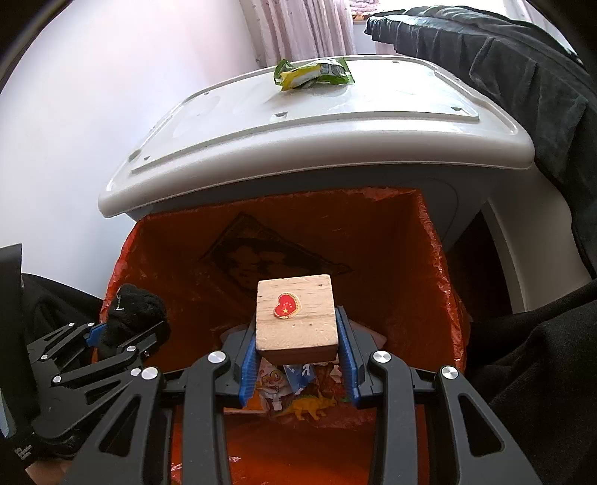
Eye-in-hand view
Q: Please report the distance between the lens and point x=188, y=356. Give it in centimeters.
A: About 33.8 centimeters.
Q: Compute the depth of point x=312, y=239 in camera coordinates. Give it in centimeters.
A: About 26.3 centimeters.
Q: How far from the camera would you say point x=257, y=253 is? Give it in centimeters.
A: About 29.5 centimeters.
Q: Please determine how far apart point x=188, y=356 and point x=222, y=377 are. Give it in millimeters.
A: About 342 millimeters.
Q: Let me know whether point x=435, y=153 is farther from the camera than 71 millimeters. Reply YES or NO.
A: YES.
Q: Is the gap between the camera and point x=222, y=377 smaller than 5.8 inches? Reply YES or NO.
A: YES.
